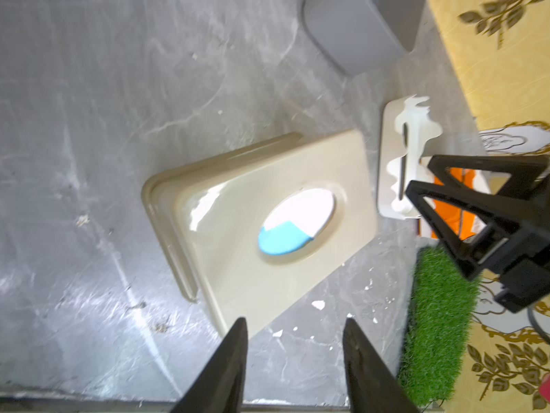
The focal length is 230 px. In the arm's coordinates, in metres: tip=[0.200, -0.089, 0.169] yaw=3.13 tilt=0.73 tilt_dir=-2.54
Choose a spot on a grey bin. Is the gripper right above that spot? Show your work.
Grey bin: pixel (364, 32)
Spot straight below the gripper: (229, 275)
Gap right in the image ≈ 0.165 m
Gap up in the image ≈ 0.209 m
Image right, in the arm's axes = (cos(yaw), sin(yaw)) = (cos(3.13), sin(3.13)) = (-1.000, 0.012)
Image up, in the arm's axes = (-sin(yaw), cos(yaw)) = (-0.012, -1.000)
Move = gap right × image right + gap up × image up = 0.165 × (-1.000, 0.012) + 0.209 × (-0.012, -1.000) = (-0.168, -0.207) m
Goal = tip + move = (0.200, -0.089) + (-0.168, -0.207) = (0.032, -0.296) m
Length of the move = √((-0.168)² + (-0.207)²) = 0.267 m
Lined up (within 0.02 m)? 0.267 ≥ 0.02, so no
